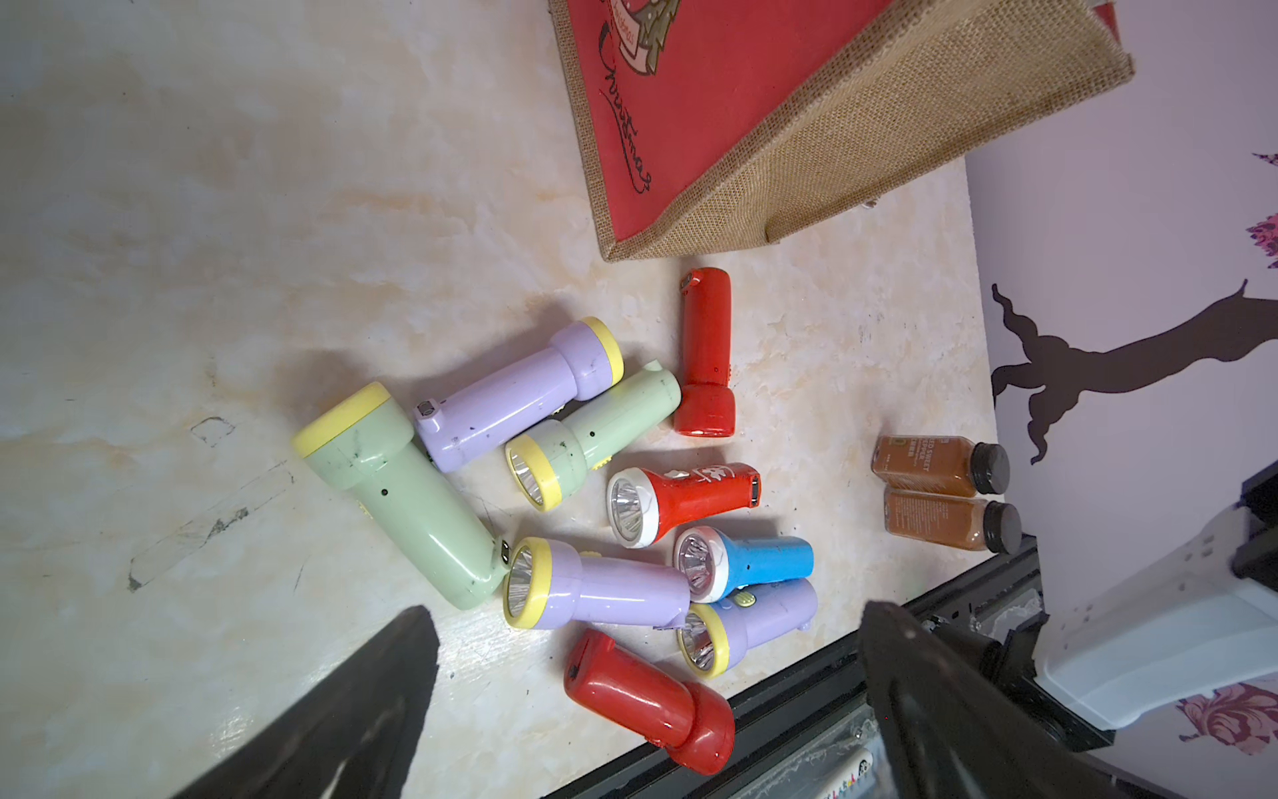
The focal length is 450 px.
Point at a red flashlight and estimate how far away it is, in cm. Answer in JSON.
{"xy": [619, 686], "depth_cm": 27.3}
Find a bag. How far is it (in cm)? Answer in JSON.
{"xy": [756, 114], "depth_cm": 20.7}
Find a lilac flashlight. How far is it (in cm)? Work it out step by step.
Pixel: (468, 423)
Edge pixels: (424, 443), (616, 343)
Span in pixels = √((616 - 424)² + (443 - 343)²) = 216 px
Actual span ≈ 11.9 cm
Distance = focal length × actual span / span in pixels = 450 × 11.9 / 216 = 24.8 cm
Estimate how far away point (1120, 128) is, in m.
0.585
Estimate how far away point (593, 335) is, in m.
0.273
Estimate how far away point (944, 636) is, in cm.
46.4
